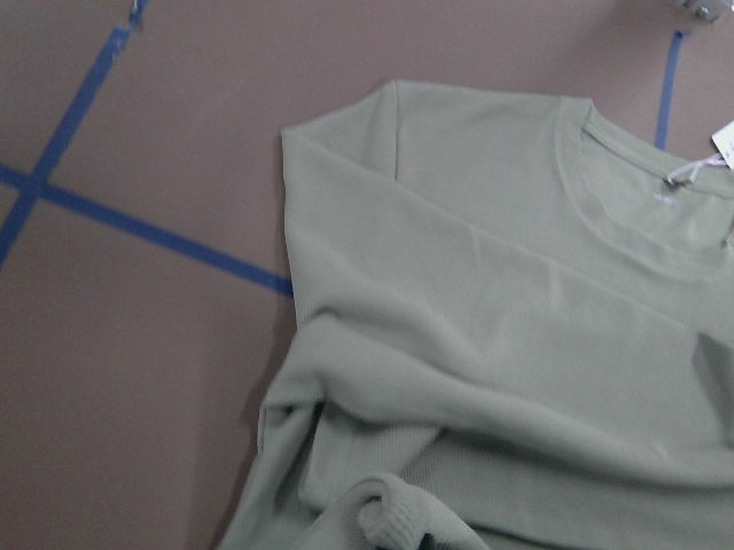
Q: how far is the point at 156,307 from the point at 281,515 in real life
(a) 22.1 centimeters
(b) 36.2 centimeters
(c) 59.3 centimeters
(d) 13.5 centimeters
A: d
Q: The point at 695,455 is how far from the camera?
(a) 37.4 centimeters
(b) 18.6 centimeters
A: a
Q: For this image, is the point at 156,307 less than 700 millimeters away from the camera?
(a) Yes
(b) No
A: a
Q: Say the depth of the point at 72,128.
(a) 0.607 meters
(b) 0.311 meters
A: b
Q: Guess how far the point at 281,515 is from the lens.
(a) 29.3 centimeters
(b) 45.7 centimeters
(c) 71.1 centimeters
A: a
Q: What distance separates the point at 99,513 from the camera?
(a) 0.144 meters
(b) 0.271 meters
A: b
